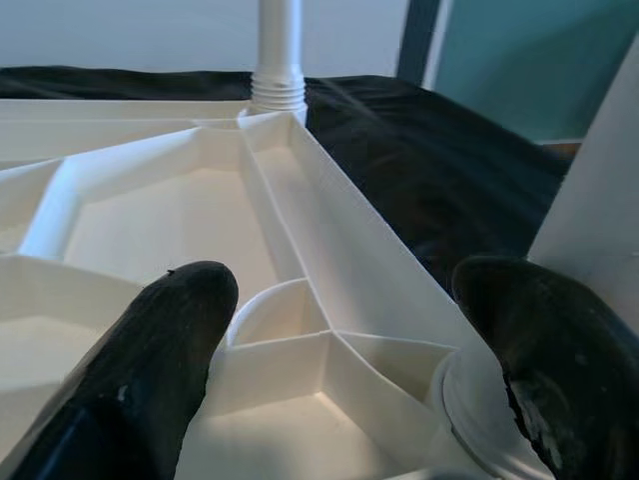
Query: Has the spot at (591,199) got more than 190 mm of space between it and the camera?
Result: No
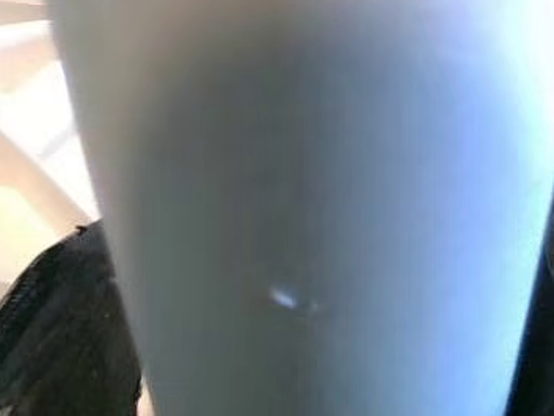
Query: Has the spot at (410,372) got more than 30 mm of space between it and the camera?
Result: Yes
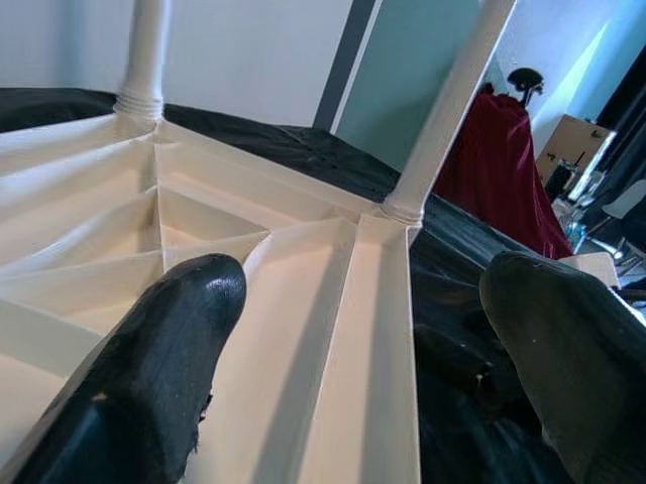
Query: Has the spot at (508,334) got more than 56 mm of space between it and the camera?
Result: Yes
